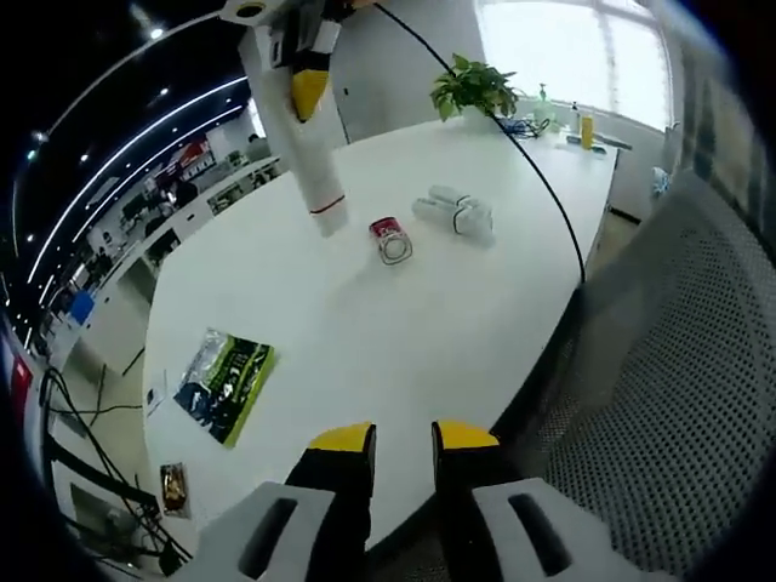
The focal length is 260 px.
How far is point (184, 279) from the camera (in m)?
0.450
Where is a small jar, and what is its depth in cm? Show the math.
Pixel: (389, 239)
Opposite edges: (378, 245), (405, 234)
Size in pixels = √((405 − 378)² + (245 − 234)²) = 29 px
Actual size ≈ 3.4 cm
Depth = focal length × actual size / size in pixels = 260 × 3.4 / 29 = 30.5 cm
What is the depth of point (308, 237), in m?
0.402
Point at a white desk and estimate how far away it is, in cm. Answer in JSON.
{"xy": [400, 315], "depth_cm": 24.3}
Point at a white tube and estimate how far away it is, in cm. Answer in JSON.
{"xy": [301, 133], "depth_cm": 17.2}
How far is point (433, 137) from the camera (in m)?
0.839
